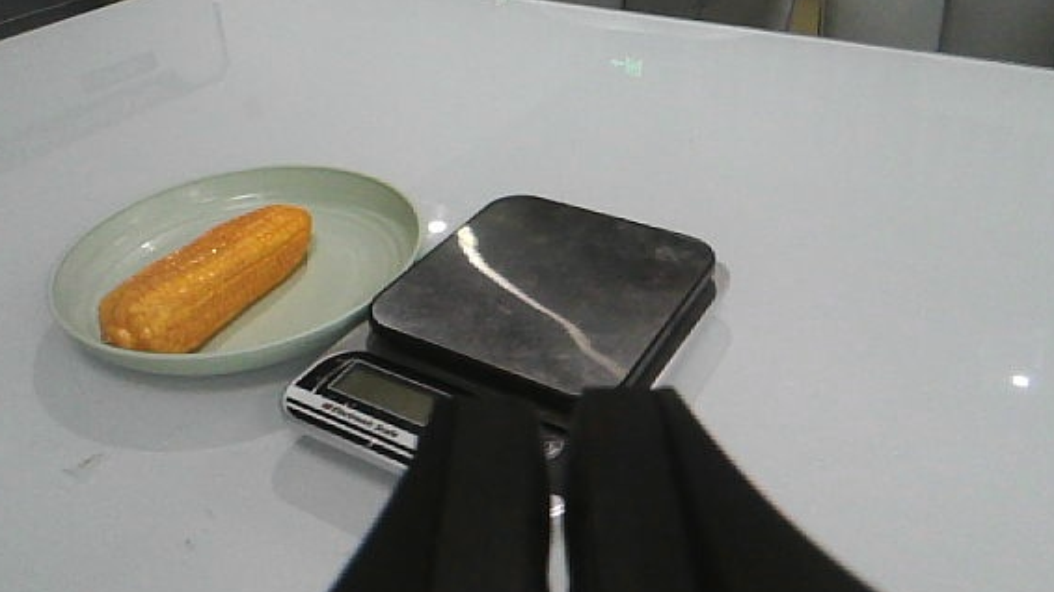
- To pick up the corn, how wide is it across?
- 4.5 cm.
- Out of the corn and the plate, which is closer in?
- The corn.
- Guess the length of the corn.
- 12.8 cm.
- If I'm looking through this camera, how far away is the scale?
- 44.2 cm.
